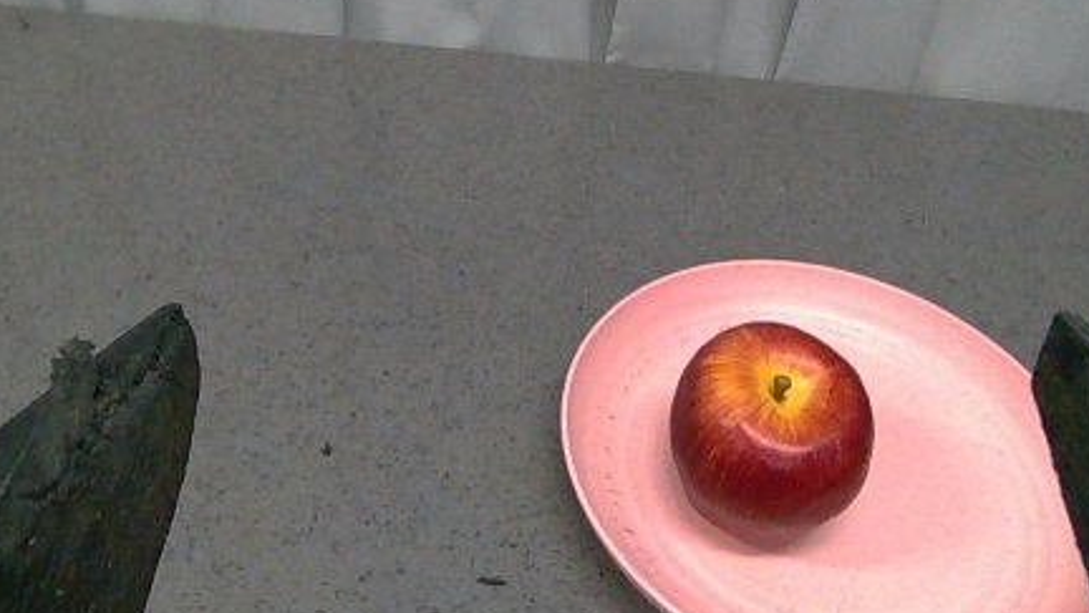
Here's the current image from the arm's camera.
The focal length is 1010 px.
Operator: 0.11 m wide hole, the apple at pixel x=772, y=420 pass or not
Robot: yes
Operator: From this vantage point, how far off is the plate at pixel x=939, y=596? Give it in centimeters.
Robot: about 39.1 cm
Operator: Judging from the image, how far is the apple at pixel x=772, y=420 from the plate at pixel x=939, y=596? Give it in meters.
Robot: about 0.101 m
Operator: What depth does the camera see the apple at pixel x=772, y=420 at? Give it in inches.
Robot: about 14.9 in
